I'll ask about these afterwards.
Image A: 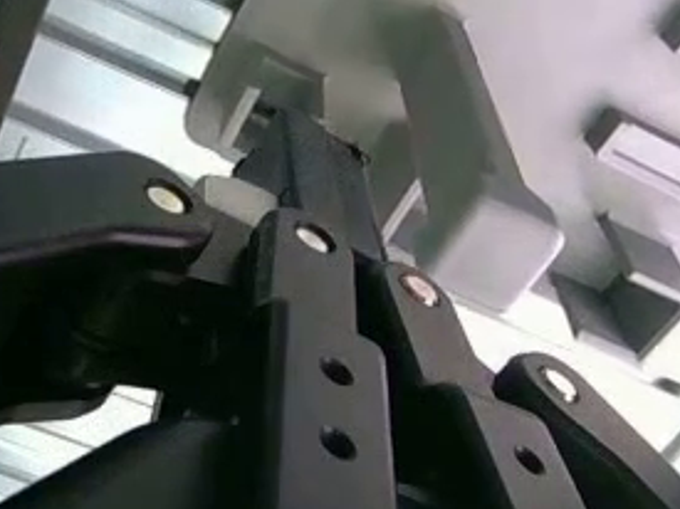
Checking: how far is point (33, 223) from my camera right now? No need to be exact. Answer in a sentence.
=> From the lens, point (33, 223) is about 97mm away.
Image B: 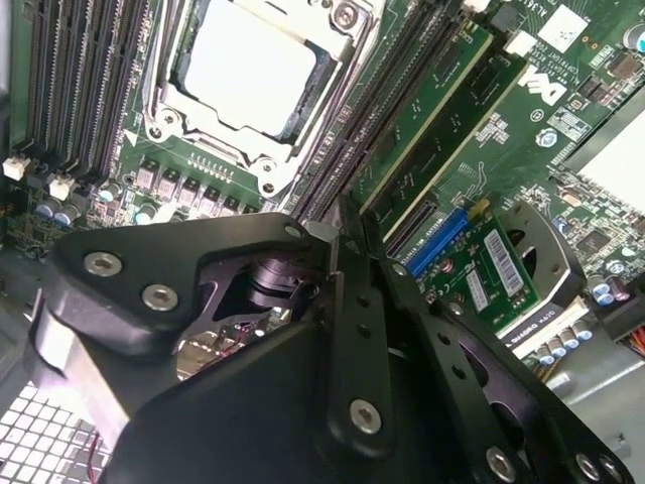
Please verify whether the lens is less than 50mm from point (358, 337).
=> no
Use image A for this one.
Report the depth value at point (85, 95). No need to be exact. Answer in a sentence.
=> The z-distance from the camera to point (85, 95) is 374mm.
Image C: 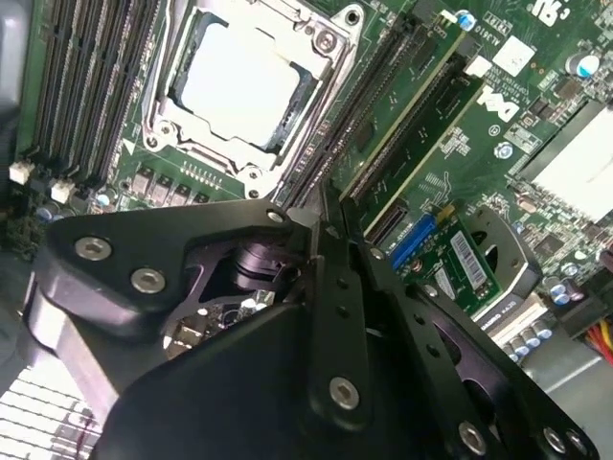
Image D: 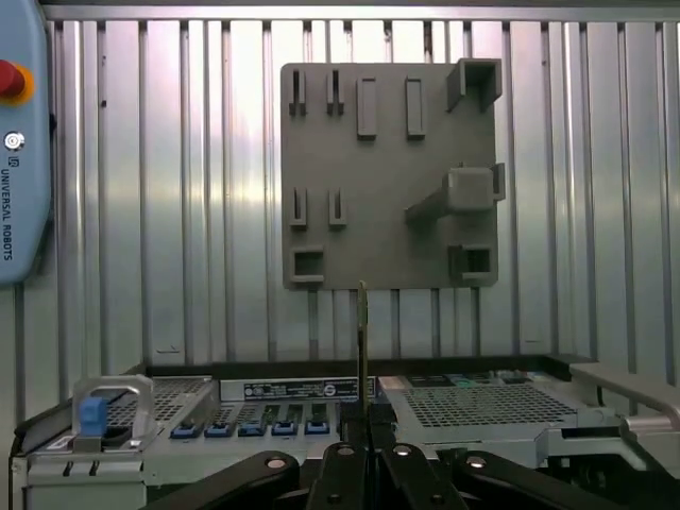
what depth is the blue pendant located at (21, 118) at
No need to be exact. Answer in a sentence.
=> The estimated depth of the blue pendant located at (21, 118) from the camera is 365mm.
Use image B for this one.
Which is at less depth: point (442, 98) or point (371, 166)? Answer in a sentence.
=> Of the two, point (442, 98) and point (371, 166), the one nearest the camera is point (442, 98).
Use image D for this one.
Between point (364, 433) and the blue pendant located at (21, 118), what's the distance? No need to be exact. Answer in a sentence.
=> The distance separating point (364, 433) and the blue pendant located at (21, 118) is roughly 408mm.
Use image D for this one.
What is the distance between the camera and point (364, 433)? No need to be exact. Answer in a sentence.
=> The z-distance from the camera to point (364, 433) is 140mm.
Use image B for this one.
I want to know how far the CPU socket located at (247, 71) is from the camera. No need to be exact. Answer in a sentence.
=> The CPU socket located at (247, 71) sits 153mm from the camera.
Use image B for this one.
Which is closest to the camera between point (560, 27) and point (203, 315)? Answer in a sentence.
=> Between point (560, 27) and point (203, 315), the lens is nearest to point (203, 315).
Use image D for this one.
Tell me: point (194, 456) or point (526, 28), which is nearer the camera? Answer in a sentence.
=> Comparing point (194, 456) with point (526, 28), the nearer to the camera is point (194, 456).
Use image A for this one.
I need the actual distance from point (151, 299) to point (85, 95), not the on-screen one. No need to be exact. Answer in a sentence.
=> The straight-line distance between point (151, 299) and point (85, 95) is 283mm.
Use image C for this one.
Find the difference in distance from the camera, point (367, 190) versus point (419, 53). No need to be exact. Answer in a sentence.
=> Subtracting the depth of point (419, 53) from that of point (367, 190) gives 35mm.
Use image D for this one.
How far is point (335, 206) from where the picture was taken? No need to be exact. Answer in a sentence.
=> Point (335, 206) has a depth from the camera of 390mm.
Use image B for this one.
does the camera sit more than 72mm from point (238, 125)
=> yes
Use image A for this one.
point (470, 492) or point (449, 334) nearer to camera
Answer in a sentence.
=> When point (470, 492) and point (449, 334) are compared by distance to the camera, the closer is point (470, 492).
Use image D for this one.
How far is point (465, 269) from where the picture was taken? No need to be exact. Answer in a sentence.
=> The camera is separated from point (465, 269) by 392mm.
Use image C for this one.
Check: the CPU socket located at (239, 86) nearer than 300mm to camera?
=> yes
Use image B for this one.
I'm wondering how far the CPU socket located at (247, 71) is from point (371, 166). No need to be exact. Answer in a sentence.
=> Measured point to point, point (371, 166) and the CPU socket located at (247, 71) are 63mm apart.
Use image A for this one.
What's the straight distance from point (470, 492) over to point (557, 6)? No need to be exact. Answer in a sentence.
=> Point (470, 492) and point (557, 6) are 293mm apart.
